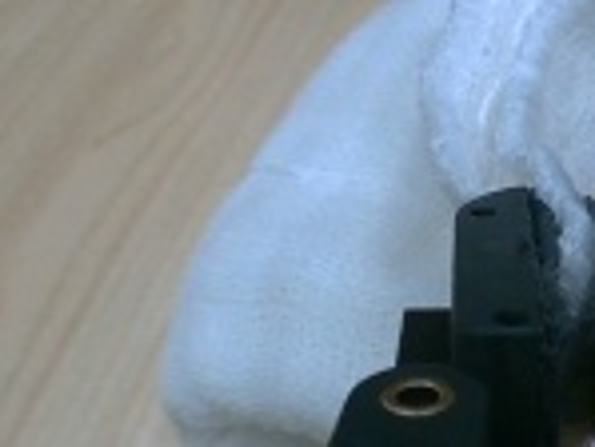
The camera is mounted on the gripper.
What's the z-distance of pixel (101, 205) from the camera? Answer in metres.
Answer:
~0.220 m
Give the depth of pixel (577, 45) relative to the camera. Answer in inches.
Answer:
~4.3 in
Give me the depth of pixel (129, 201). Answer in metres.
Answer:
~0.218 m
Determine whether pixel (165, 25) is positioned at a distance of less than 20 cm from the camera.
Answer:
No
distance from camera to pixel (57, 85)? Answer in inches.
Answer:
~9.7 in
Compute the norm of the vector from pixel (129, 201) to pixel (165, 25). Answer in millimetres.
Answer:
~57 mm
